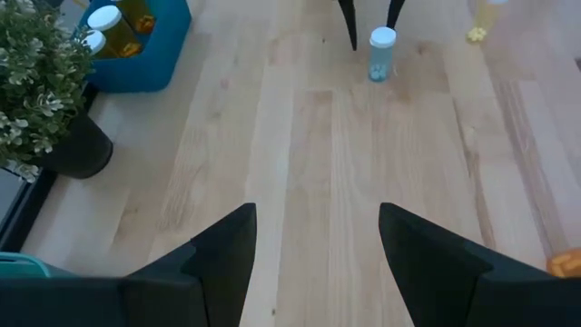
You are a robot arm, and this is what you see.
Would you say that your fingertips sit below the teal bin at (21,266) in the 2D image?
No.
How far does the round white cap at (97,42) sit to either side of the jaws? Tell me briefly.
Looks like 263mm left.
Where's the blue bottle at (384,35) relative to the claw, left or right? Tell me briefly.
Right, that's it.
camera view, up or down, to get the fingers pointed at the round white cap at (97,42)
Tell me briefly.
Go up to aim at the round white cap at (97,42).
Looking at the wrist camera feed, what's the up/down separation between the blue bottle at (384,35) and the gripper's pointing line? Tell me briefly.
Just 80mm up.
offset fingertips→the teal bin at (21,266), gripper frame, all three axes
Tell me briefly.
About 239mm left, 108mm down and 104mm forward.
